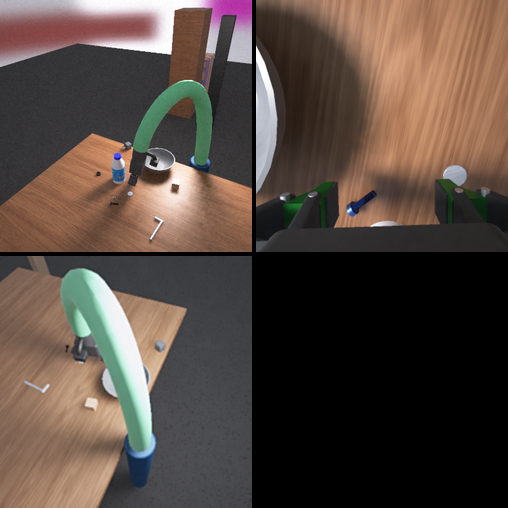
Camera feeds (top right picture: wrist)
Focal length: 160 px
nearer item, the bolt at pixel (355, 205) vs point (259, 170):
point (259, 170)
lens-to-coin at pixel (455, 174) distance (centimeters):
14.3
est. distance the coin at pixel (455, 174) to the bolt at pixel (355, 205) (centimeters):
9.2
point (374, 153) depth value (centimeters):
14.2
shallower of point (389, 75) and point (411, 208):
point (389, 75)
